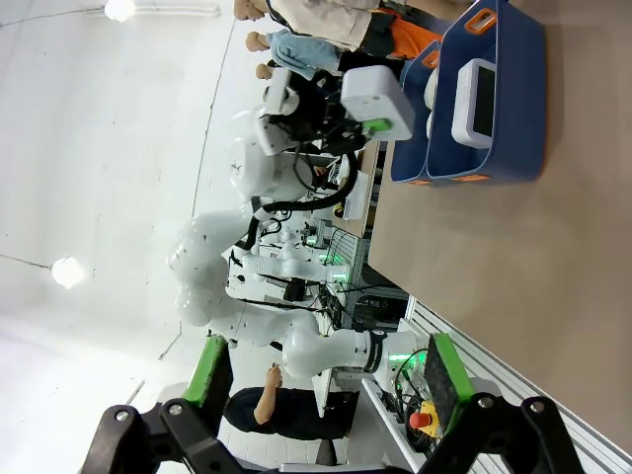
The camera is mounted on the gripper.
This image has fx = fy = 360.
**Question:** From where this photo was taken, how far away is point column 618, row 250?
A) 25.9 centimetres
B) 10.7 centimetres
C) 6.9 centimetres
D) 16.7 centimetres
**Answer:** A) 25.9 centimetres

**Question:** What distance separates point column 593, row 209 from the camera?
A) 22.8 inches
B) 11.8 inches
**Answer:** B) 11.8 inches

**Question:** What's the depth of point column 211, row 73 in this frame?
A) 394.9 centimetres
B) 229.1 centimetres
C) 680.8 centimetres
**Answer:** A) 394.9 centimetres

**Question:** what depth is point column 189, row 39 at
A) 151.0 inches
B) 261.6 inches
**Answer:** A) 151.0 inches

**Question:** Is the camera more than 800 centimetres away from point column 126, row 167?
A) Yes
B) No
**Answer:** B) No

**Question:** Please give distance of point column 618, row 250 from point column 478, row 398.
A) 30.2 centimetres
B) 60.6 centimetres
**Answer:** A) 30.2 centimetres

